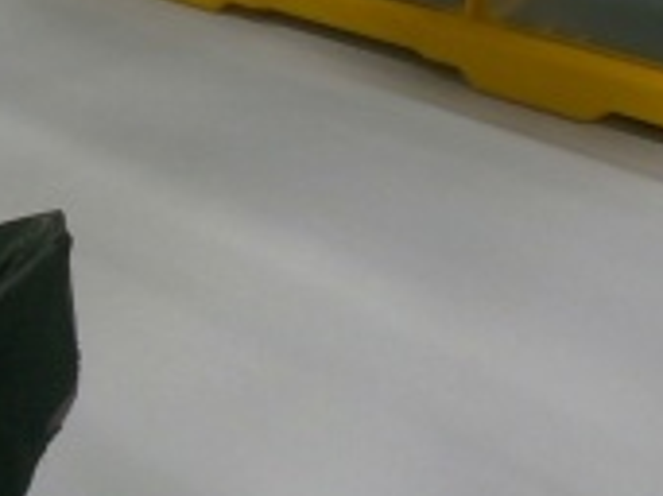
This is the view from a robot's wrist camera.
Is the point at (471, 56) in front of the point at (238, 249), as seen from the camera?
Options: No | Yes
No
Is the point at (102, 156) in front of the point at (622, 331), as seen from the camera?
Options: No | Yes
No
what depth is the point at (1, 176) at
Options: 214 millimeters | 302 millimeters
302 millimeters
Camera distance of the point at (397, 246)?
Options: 534 millimeters | 68 millimeters | 136 millimeters | 269 millimeters
269 millimeters
